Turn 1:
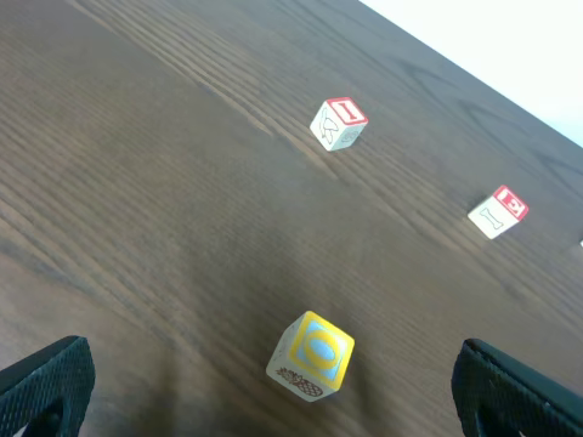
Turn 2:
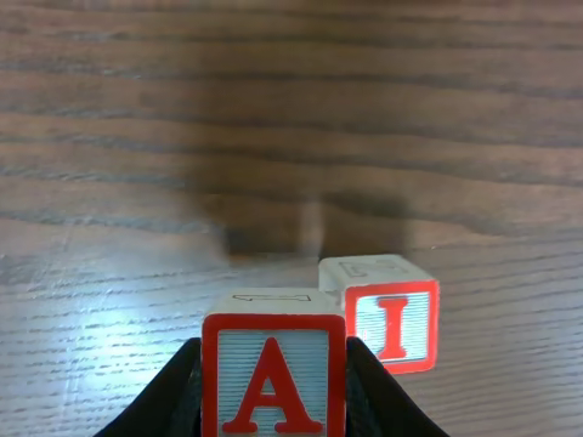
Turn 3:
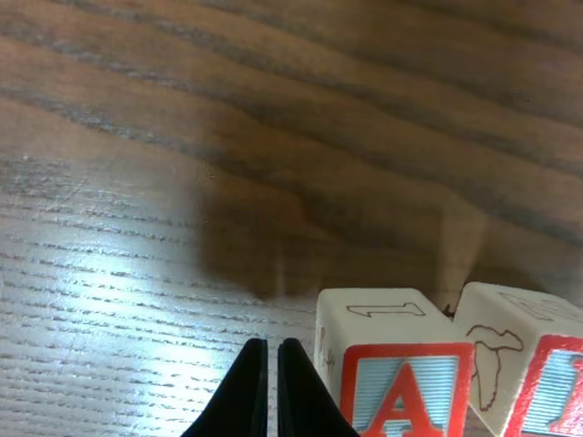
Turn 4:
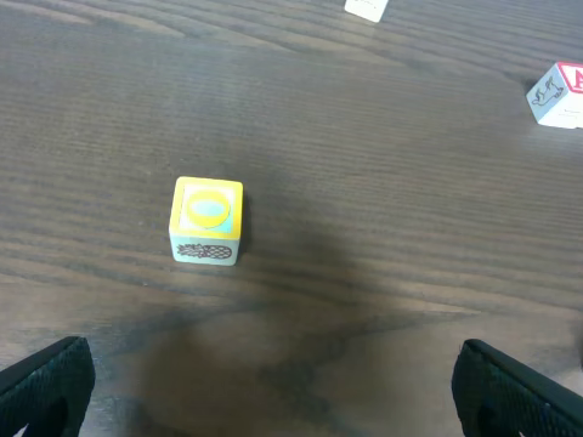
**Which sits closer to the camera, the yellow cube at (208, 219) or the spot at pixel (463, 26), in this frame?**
the yellow cube at (208, 219)

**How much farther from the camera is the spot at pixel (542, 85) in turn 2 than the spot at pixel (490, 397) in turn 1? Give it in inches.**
2.6in

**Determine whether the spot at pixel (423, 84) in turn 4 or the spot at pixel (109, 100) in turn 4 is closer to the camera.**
the spot at pixel (109, 100) in turn 4

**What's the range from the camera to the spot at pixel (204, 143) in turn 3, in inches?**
about 3.9in

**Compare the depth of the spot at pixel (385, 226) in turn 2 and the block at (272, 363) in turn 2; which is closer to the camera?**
the block at (272, 363) in turn 2

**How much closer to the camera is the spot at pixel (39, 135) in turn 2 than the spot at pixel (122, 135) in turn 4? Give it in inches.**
3.7in

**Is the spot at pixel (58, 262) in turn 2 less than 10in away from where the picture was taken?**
yes

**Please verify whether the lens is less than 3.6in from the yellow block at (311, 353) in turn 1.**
no

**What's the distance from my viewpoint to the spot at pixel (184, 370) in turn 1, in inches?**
about 7.5in

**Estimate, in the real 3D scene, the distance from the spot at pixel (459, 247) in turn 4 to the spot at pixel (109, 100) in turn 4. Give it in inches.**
about 8.6in

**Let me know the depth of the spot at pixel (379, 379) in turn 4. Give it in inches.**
about 7.1in

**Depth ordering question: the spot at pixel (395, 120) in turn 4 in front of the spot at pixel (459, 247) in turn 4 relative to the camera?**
no

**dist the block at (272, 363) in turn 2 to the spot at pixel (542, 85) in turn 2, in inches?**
about 5.5in

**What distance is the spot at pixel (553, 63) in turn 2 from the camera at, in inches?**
about 5.8in

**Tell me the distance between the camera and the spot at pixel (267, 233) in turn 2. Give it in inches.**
about 5.5in

